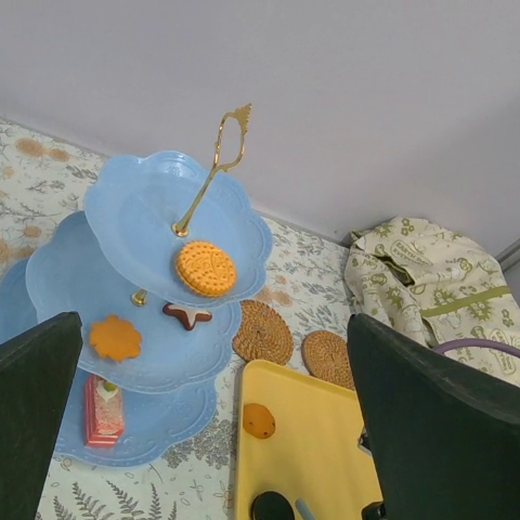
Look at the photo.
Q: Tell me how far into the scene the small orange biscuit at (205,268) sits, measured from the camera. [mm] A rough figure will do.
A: 346 millimetres from the camera.
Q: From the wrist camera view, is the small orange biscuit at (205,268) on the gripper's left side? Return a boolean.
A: True
